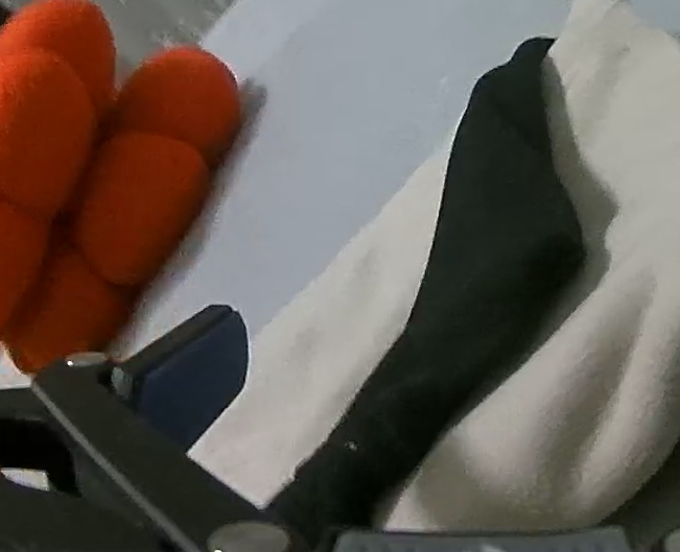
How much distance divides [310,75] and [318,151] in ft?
0.492

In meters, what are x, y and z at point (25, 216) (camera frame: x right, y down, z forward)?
(-0.249, -0.038, 0.578)

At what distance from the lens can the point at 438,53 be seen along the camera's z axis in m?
0.402

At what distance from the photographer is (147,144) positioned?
64.6 cm

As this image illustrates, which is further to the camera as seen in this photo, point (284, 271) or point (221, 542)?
point (284, 271)

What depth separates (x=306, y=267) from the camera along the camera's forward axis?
393 mm

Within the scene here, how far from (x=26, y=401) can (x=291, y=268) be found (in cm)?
32.0

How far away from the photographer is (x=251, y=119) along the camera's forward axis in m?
0.710

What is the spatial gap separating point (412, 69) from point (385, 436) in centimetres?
31.2

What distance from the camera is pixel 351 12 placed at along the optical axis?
62.9 cm

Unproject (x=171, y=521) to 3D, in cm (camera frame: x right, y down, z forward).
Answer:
(-1.6, 2.3, 6.9)

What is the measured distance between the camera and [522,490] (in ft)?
0.428

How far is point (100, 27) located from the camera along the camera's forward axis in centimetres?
64.0

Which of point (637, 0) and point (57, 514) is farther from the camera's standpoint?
point (637, 0)

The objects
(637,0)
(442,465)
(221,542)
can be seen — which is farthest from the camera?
(637,0)

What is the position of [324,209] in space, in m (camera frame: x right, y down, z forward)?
(-0.008, -0.036, 0.417)

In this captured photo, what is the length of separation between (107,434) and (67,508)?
0.058ft

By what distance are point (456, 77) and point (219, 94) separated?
367 mm

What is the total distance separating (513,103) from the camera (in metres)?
0.201

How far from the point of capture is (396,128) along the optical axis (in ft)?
1.294

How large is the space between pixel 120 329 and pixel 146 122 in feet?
0.596

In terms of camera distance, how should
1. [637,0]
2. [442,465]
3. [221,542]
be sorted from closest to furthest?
[221,542] < [442,465] < [637,0]

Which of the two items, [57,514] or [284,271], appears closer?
[57,514]
